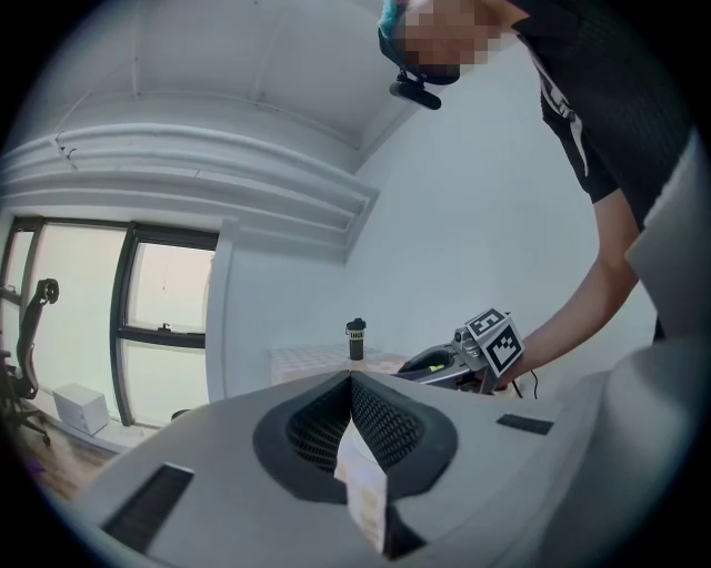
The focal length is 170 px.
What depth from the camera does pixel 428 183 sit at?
830 millimetres

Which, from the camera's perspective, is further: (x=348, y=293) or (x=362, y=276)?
(x=348, y=293)

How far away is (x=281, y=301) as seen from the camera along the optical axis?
3.903 feet

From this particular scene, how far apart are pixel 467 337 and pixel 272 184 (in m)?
1.348

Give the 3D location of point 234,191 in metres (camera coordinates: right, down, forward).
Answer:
(-0.942, -0.717, 1.032)

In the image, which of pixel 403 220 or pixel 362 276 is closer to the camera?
pixel 403 220

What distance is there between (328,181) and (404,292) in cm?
92.8

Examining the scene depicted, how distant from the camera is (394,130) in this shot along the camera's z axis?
1074 millimetres

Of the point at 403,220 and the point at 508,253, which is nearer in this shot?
the point at 508,253

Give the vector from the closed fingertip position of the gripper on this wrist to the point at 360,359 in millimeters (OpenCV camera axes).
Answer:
(13, 352, 728)

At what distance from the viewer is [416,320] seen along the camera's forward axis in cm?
84.7

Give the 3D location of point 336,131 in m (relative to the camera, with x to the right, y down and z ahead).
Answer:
(-0.244, -1.817, 1.578)

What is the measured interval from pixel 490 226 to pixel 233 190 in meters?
1.635

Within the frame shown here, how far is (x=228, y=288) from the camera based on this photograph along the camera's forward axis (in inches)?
39.16

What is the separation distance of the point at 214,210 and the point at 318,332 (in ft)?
4.128

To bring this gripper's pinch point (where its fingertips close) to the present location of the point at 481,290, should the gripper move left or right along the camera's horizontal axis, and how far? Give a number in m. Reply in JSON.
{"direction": "right", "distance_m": 0.499}

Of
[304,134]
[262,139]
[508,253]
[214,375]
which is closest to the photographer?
[508,253]

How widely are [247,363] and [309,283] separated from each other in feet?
2.498

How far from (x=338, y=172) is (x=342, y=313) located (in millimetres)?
1110

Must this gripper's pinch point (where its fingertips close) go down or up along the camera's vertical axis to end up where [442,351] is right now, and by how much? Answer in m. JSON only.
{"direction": "down", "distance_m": 0.069}

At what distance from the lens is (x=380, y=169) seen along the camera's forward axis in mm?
1197

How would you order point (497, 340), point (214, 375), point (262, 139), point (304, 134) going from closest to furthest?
1. point (497, 340)
2. point (214, 375)
3. point (262, 139)
4. point (304, 134)

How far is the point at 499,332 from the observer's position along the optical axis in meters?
0.187

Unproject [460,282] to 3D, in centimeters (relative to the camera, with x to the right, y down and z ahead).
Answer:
(45.7, -0.6, 66.8)

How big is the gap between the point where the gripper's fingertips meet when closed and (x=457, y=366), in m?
0.191

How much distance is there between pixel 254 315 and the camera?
1068 millimetres

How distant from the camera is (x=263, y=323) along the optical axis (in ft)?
3.593
